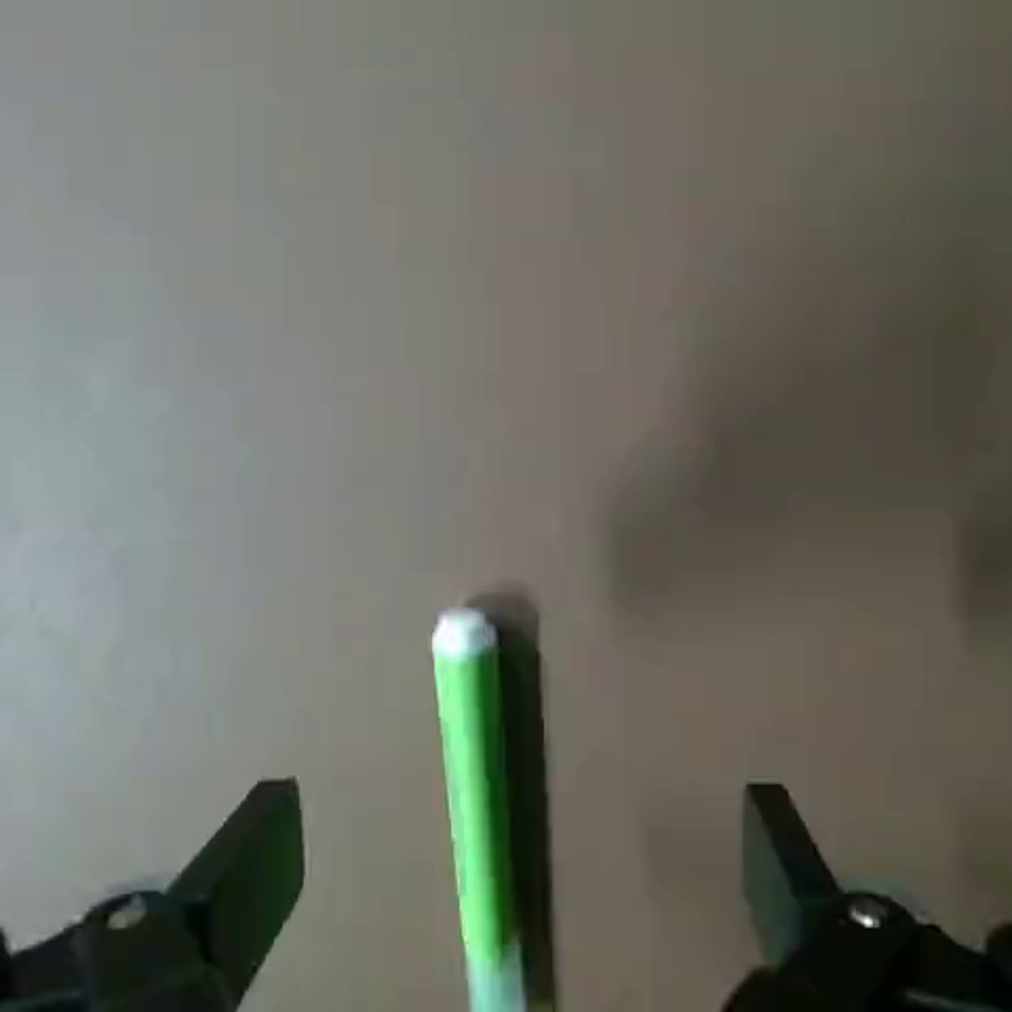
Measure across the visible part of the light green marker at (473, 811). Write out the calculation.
Real size ≈ 1.4 cm
Opposite edges: (449, 813), (506, 809)
Apparent size = sqrt((506 - 449)^2 + (813 - 809)^2) = 57 px
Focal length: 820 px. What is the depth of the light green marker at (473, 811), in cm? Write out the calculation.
Depth = focal length * real size / apparent size = 820 * 1.4 / 57 = 20.1 cm
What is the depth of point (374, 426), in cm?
18.5
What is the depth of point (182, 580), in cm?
19.9
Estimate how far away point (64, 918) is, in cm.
23.3
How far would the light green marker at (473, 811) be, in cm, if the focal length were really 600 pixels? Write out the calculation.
Depth = focal length * real size / apparent size = 600 * 1.4 / 57 = 14.7 cm
